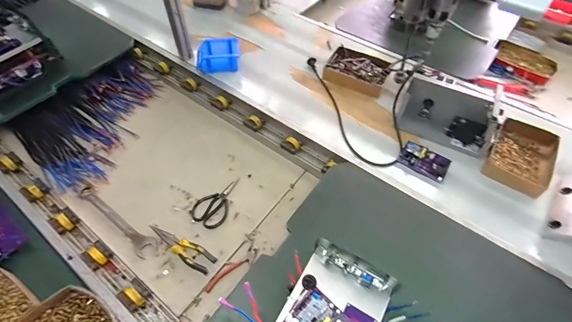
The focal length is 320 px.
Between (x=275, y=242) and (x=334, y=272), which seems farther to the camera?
(x=275, y=242)

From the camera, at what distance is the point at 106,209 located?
35.07 inches

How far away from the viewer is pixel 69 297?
2.134 feet

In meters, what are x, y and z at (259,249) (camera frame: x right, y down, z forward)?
(-0.067, 0.222, 0.832)

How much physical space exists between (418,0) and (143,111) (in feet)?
3.040

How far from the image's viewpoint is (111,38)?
3.891 ft

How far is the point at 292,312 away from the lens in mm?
546

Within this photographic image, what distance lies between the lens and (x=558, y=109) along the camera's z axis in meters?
1.140

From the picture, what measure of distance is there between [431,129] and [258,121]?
1.713 ft

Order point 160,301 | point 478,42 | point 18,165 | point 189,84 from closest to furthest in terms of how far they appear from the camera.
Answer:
point 160,301, point 18,165, point 189,84, point 478,42

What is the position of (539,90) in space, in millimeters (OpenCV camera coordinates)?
(933, -260, 1190)

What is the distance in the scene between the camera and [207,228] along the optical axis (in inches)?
34.04

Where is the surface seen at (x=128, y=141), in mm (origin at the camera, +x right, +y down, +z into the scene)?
(-510, -63, 1038)

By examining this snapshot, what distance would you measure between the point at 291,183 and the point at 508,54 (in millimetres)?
1044

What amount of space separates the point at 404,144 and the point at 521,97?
0.589 meters

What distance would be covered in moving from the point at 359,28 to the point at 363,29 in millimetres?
17

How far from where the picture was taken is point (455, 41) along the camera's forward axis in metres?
1.292

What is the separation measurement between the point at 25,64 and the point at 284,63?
2.976ft

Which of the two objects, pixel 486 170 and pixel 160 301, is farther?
pixel 486 170

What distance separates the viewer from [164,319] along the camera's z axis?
28.46 inches

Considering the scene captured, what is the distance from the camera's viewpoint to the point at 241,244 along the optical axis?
2.743ft

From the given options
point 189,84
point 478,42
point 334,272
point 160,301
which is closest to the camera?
point 334,272

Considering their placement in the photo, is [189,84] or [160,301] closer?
[160,301]
